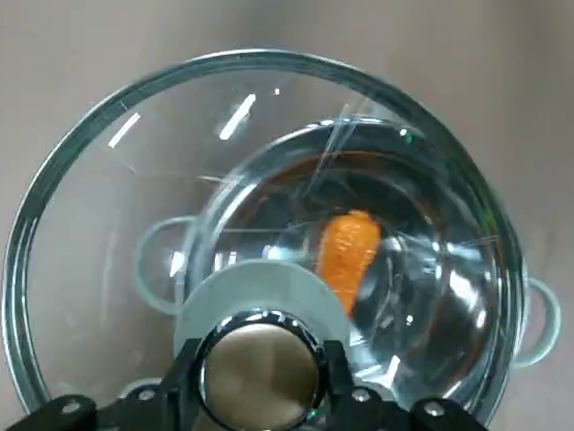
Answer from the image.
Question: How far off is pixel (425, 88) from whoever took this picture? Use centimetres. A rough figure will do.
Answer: 40 centimetres

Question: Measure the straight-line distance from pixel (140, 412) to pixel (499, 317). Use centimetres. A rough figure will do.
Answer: 18 centimetres

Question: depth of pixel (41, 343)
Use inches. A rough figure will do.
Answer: 13 inches

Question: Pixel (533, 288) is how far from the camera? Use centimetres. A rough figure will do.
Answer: 41 centimetres

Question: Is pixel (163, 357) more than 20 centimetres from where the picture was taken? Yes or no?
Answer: Yes

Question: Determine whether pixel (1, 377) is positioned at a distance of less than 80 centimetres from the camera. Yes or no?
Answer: Yes

